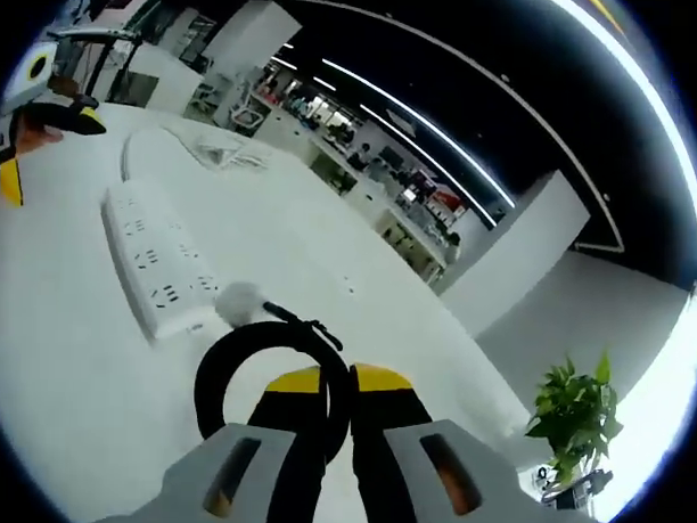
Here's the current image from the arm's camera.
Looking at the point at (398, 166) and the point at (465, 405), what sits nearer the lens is the point at (465, 405).
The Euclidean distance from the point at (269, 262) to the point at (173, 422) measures 27.3 centimetres.
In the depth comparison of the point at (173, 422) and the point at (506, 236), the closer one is the point at (173, 422).
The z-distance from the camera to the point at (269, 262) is 36.2 centimetres.
